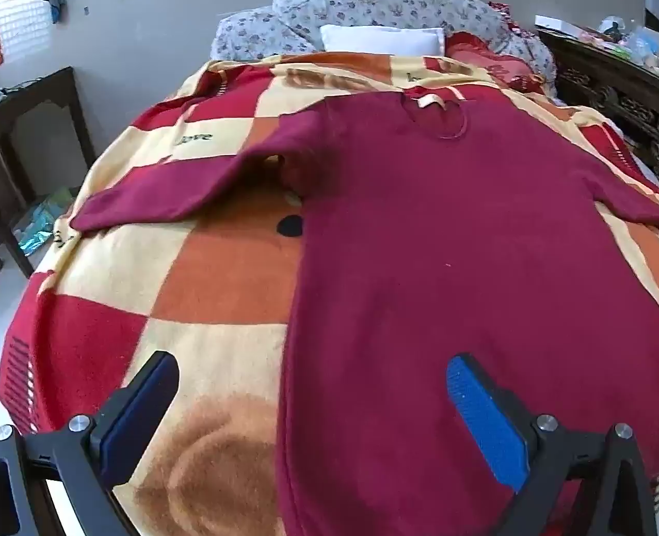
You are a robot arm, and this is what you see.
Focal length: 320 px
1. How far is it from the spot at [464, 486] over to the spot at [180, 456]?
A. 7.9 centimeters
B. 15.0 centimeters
B
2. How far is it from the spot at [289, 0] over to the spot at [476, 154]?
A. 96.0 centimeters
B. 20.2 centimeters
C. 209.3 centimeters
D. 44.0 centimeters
A
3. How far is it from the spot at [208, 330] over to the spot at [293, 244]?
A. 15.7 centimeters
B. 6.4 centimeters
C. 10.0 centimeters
C
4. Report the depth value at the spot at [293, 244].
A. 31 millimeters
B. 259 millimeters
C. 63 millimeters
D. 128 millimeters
B
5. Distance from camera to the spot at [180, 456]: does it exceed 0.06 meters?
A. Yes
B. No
A
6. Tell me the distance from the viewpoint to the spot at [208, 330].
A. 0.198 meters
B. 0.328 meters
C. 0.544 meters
A
